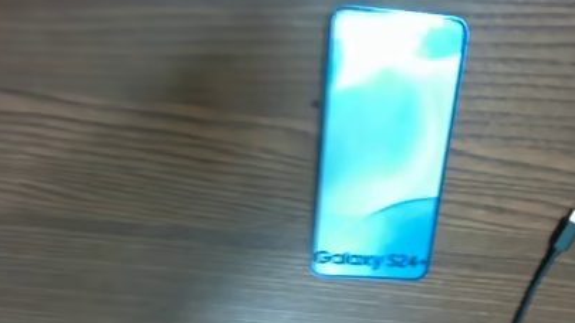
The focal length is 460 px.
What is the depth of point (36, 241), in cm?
27.9
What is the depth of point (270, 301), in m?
0.31
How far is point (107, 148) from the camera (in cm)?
26.3
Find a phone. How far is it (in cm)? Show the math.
Pixel: (398, 48)
Edge pixels: (375, 276), (401, 9)
Span in the image = sqrt((401 - 375)**2 + (276 - 9)**2) = 268 px
Actual span ~ 15.6 cm
Distance from the camera = focal length * actual span / span in the image = 460 * 15.6 / 268 = 26.8 cm
